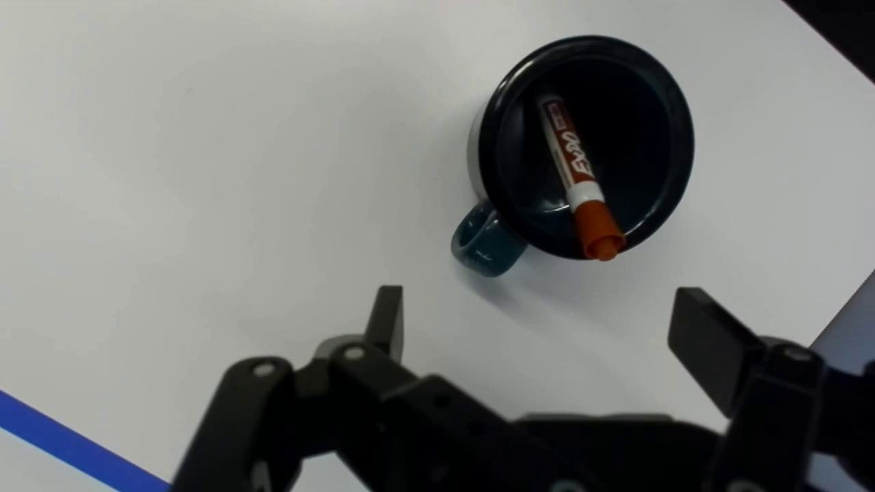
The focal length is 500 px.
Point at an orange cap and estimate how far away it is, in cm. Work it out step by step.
Location: (603, 240)
Opposite edges: (590, 200), (608, 259)
Apparent size = sqrt((608 - 590)**2 + (259 - 200)**2) = 62 px
True size ~ 3.0 cm
Depth = focal length * true size / apparent size = 500 * 3.0 / 62 = 24.2 cm
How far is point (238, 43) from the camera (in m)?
0.301
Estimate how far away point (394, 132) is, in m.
0.316
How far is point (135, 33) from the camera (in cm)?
29.7
